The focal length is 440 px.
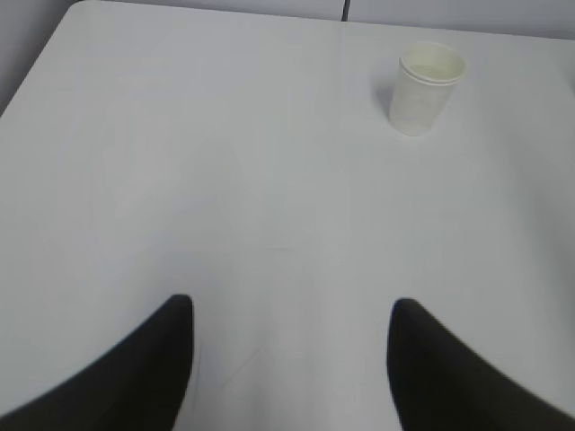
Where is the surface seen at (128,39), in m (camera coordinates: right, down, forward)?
(-0.216, -0.219, 0.604)

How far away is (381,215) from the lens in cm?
44.4

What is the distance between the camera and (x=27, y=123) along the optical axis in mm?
488

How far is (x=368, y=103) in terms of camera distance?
55.5 cm

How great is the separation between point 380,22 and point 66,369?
63.4 cm

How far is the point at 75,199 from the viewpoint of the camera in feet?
1.41

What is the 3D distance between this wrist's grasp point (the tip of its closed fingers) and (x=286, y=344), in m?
0.25

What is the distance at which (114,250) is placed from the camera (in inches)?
15.61

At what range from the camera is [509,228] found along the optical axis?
444mm

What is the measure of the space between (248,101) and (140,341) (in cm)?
47.4

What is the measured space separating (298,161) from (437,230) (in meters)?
0.16

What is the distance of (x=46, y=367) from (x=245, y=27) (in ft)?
1.66

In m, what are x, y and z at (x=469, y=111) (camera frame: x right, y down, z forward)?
(0.229, -0.112, 0.559)

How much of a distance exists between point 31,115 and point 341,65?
0.39 meters

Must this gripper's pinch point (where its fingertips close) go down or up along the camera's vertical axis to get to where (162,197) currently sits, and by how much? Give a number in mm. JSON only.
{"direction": "up", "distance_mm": 35}

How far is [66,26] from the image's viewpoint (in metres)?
0.61

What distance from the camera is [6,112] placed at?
1.629ft

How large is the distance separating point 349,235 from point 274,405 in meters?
0.17

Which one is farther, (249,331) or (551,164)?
(551,164)

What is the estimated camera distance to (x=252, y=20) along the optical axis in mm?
659

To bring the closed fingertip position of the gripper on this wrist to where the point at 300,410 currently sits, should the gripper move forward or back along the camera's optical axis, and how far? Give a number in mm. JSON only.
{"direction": "forward", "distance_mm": 204}

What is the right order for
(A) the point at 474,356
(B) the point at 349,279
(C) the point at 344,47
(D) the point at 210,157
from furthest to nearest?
1. (C) the point at 344,47
2. (D) the point at 210,157
3. (B) the point at 349,279
4. (A) the point at 474,356

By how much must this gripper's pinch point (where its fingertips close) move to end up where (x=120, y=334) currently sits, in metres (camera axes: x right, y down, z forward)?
(-0.133, 0.073, 0.230)

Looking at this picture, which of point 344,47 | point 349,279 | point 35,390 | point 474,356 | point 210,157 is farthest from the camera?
point 344,47

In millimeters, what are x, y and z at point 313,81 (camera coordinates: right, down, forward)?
(33, -156, 576)

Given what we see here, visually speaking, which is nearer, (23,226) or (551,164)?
(23,226)

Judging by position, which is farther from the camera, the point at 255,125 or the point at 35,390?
the point at 255,125
